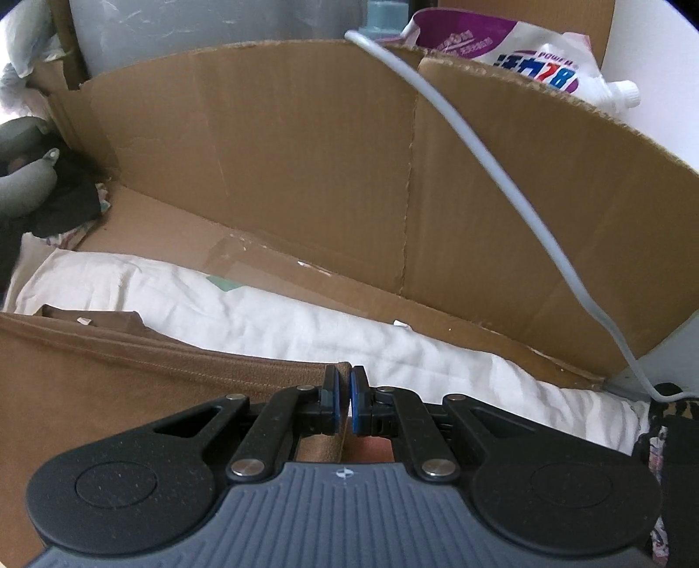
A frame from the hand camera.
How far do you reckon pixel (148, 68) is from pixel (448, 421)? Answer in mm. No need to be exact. approx 386mm
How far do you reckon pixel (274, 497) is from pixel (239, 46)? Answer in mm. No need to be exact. approx 267mm
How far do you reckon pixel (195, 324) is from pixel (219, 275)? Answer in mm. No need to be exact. approx 71mm
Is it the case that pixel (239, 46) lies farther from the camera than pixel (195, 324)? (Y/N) N
